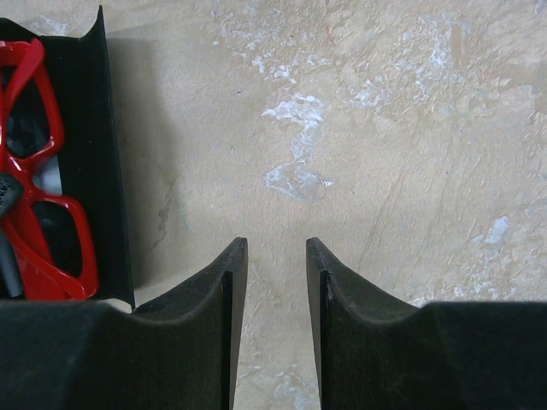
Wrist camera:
Is the point at x=362, y=250 out past 41 cm from the camera?
a) Yes
b) No
Answer: b) No
From where this photo was taken, how far away is the point at x=81, y=352?
a) 6.9 cm
b) 15.1 cm
c) 3.2 cm
Answer: c) 3.2 cm
What is the true 3D distance from the point at x=81, y=352 to the point at x=179, y=163?
a) 17.6 cm
b) 8.2 cm
Answer: a) 17.6 cm
the camera and the point at x=285, y=257 less than 40 cm apart?
a) No
b) Yes
Answer: b) Yes
Work out how far the point at x=285, y=257 is from the point at x=434, y=26.
a) 14.9 cm
b) 7.5 cm
Answer: a) 14.9 cm
dist the point at x=485, y=271 to the point at x=78, y=39?
a) 12.8 cm
b) 6.1 cm
c) 2.9 cm
d) 26.8 cm
Answer: d) 26.8 cm
